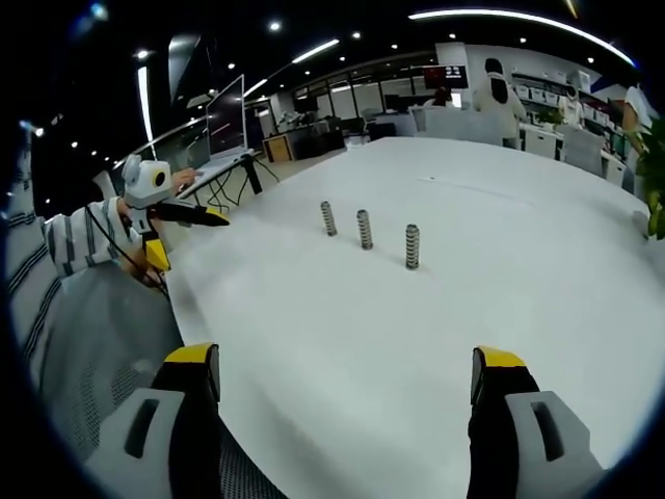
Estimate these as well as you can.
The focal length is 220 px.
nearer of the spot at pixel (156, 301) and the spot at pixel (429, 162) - the spot at pixel (156, 301)
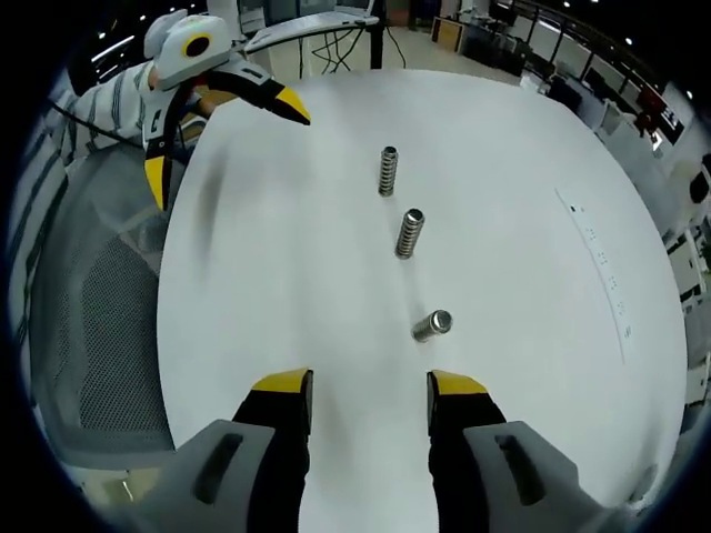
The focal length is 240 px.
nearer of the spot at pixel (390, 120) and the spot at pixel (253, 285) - the spot at pixel (253, 285)
